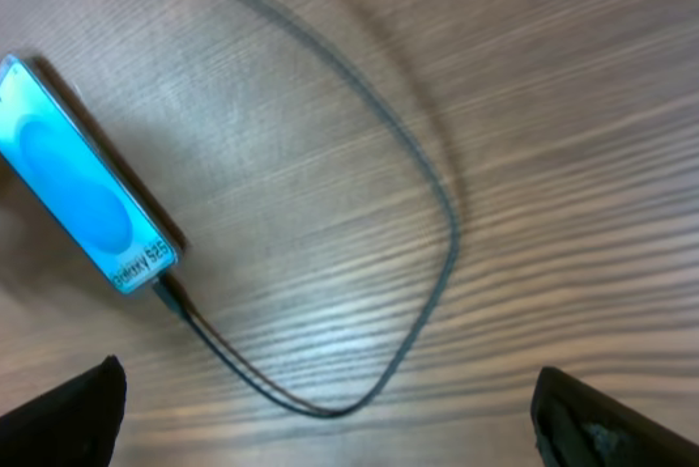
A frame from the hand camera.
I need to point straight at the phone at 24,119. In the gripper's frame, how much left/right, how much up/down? Move the gripper 18.2 centimeters to the left and 2.8 centimeters up.
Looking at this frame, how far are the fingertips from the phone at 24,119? About 25.8 centimeters from the phone at 24,119.
